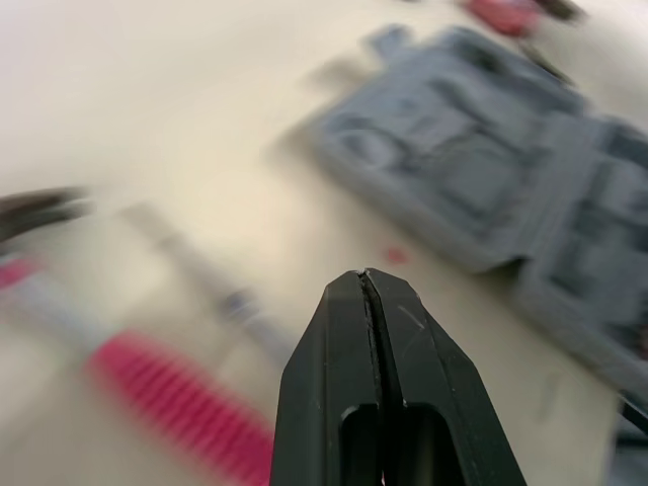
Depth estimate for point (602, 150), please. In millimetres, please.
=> 267mm
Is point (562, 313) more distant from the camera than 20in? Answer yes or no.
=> no
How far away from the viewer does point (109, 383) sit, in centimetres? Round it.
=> 13cm
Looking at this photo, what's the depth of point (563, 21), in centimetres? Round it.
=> 40cm
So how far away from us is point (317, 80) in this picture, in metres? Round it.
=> 0.25m
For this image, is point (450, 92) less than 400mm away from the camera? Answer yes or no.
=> yes
